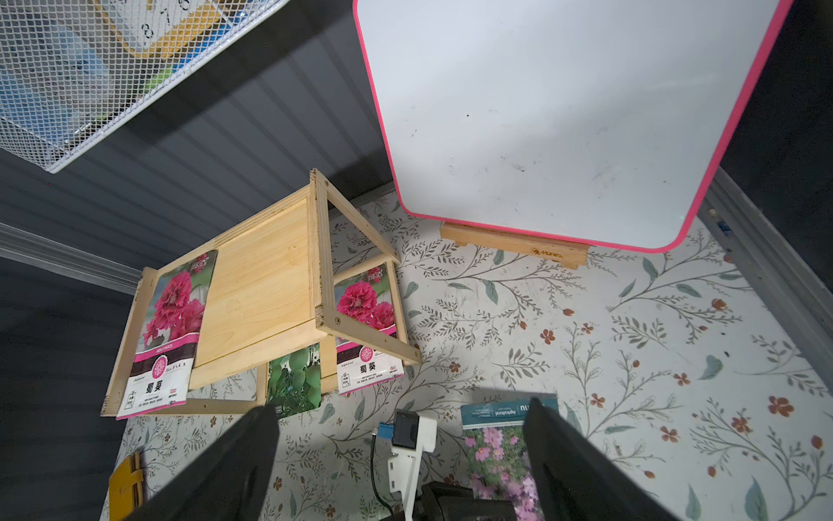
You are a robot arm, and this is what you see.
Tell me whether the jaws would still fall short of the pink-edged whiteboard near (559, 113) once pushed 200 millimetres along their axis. yep
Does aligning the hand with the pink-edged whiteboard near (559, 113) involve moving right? yep
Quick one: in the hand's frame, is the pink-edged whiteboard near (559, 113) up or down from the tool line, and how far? up by 76 millimetres
